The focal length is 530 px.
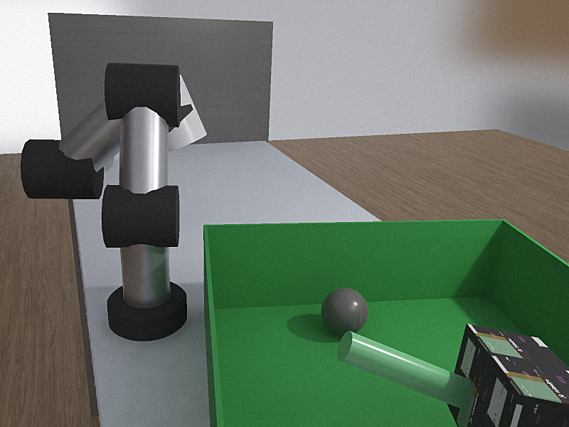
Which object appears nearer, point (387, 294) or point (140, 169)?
point (140, 169)

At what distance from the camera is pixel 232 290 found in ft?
2.208

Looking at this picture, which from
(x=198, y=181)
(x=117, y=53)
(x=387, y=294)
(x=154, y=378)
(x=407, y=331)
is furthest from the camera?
(x=117, y=53)

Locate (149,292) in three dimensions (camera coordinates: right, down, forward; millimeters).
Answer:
(-157, 91, 608)

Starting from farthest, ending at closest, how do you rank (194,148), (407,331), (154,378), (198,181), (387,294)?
(194,148) → (198,181) → (387,294) → (407,331) → (154,378)

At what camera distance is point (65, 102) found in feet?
4.241

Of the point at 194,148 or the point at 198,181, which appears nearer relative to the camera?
the point at 198,181

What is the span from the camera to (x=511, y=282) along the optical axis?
0.685m

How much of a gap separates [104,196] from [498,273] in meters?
0.517

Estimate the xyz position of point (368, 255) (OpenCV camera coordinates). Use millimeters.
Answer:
(110, 54, 688)

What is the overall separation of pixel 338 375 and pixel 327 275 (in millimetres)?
152

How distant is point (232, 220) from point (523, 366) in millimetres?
641

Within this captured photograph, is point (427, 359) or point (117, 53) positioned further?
point (117, 53)

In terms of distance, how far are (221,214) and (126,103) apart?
1.404 feet

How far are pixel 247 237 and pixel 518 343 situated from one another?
32.8 cm

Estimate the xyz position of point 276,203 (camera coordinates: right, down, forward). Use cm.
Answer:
(-1.6, -1.9, 105.6)

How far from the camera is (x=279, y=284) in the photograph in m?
0.681

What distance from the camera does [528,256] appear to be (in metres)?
0.650

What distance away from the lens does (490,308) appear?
0.715m

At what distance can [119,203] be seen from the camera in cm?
56.6

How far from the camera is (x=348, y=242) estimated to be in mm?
675

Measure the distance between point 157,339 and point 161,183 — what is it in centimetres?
18.2

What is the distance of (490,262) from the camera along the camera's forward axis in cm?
72.5
